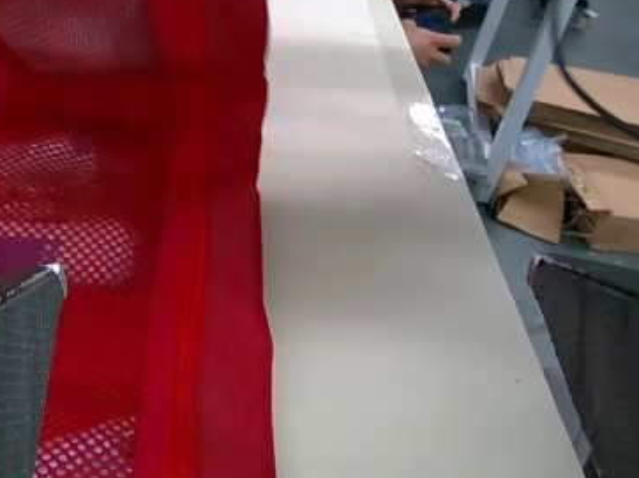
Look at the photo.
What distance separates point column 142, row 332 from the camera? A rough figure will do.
0.28 m

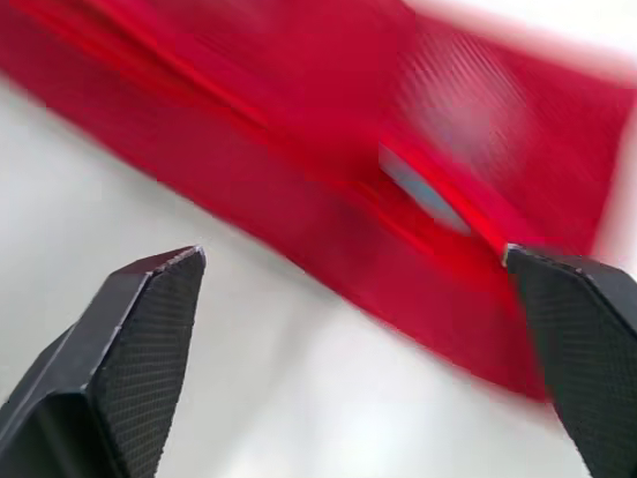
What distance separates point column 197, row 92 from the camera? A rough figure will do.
0.16 m

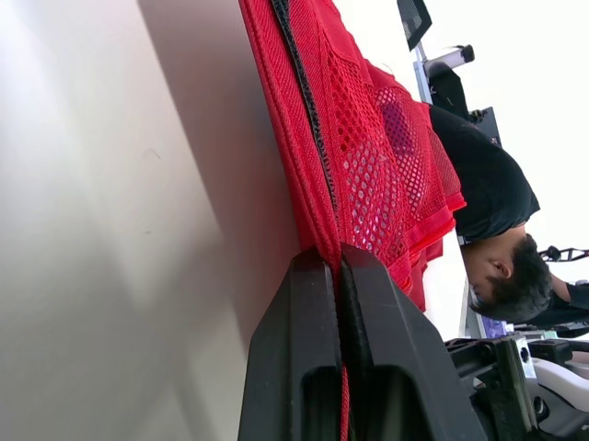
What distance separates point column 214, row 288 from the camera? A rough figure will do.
0.10 m

